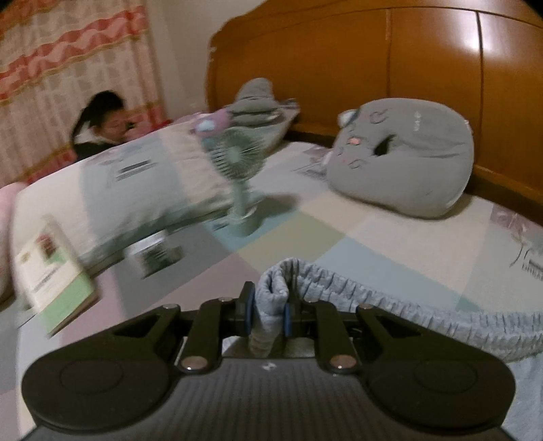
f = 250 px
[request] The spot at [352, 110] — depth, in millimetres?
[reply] Approx. 588 mm
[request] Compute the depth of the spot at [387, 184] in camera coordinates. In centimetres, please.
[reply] Approx. 45.7 cm
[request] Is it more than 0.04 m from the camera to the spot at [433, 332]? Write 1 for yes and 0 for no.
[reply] 1
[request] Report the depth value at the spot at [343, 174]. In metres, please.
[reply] Approx. 0.538 m
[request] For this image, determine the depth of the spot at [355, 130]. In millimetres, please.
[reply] Approx. 567 mm
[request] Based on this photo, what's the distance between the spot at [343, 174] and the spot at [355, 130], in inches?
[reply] Approx. 5.3 in
